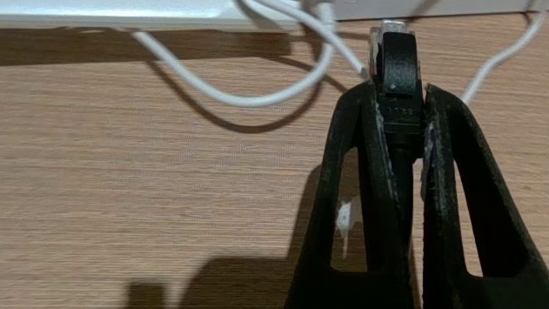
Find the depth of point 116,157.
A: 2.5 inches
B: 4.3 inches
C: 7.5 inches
C
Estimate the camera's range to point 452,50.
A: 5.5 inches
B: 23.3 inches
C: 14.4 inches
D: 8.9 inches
D
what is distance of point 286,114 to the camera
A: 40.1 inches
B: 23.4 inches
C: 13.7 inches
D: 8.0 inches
D
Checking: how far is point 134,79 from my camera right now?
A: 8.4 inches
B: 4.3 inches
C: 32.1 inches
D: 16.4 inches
A
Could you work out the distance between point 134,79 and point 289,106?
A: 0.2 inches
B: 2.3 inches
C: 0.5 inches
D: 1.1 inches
B
